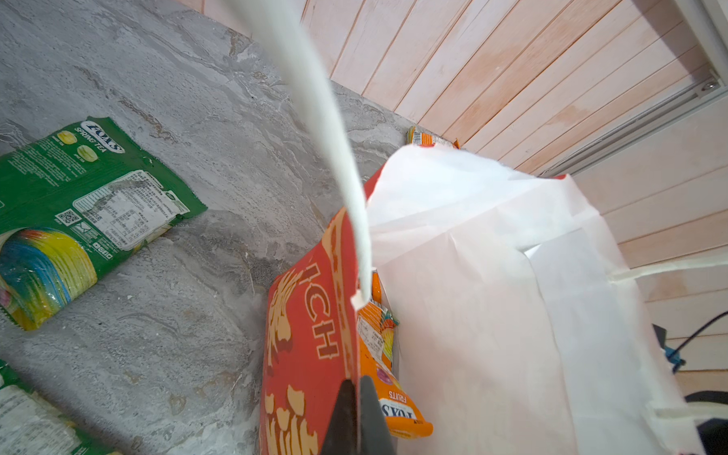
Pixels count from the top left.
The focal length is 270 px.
(1) What depth would a depth sensor at the camera report for the spot at 480,53, in centimeters?
Solution: Roughly 50.1 centimeters.
(2) From the camera, how far is the spot at 100,302, in centimeters?
Solution: Roughly 23.7 centimeters.
(3) Does the camera see the spot at 210,402 at a greater distance than the spot at 343,400? Return a boolean.
Solution: True
(4) How far does the spot at 174,133 lie from the point of view of this shot, in centimeters?
Solution: Roughly 33.1 centimeters.
(5) Does the gap between the lens and the spot at 507,171 exceed 7.5 centimeters? Return a boolean.
Solution: True
(6) What's the camera's distance to the spot at 274,438, in centimeters?
Solution: Roughly 18.7 centimeters.
